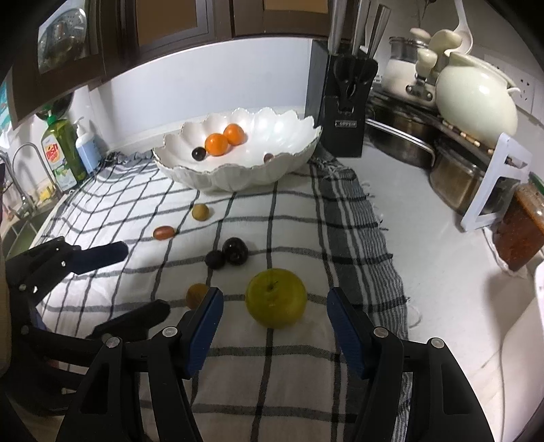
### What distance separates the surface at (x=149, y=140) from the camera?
It's roughly 444 mm from the lens.

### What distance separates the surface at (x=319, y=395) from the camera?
It's roughly 123 mm from the lens.

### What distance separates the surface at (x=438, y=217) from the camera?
It's roughly 254 mm from the lens.

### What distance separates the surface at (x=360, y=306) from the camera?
It's roughly 173 mm from the lens.

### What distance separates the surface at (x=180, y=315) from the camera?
It's roughly 173 mm from the lens.

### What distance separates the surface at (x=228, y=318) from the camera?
It's roughly 173 mm from the lens.

